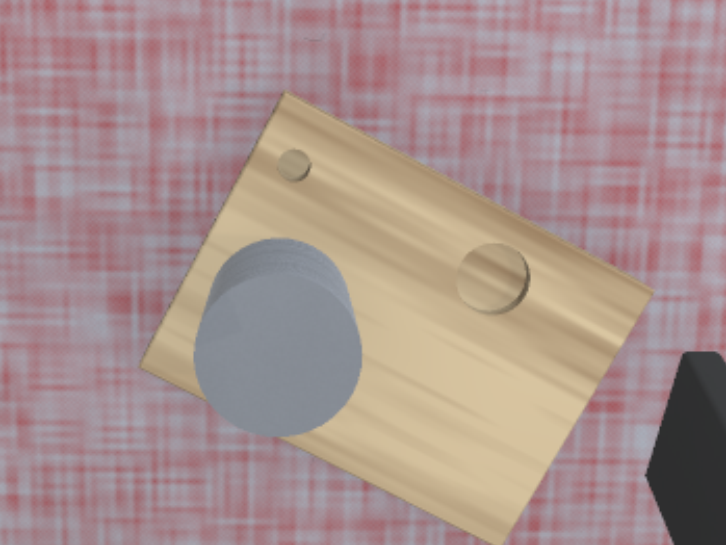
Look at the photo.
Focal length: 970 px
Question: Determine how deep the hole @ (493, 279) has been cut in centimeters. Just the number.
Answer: 0.4

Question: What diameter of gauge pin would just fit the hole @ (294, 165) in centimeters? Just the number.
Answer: 0.7

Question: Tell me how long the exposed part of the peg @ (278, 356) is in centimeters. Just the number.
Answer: 3.5

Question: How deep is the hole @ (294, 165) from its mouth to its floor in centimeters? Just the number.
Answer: 0.8

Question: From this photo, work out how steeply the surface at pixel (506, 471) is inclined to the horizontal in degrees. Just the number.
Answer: 0

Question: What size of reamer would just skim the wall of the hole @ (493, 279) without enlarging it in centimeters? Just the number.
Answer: 1.7

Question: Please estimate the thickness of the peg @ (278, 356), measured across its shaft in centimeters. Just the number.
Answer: 3.2

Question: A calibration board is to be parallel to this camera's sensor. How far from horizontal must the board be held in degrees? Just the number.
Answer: 14

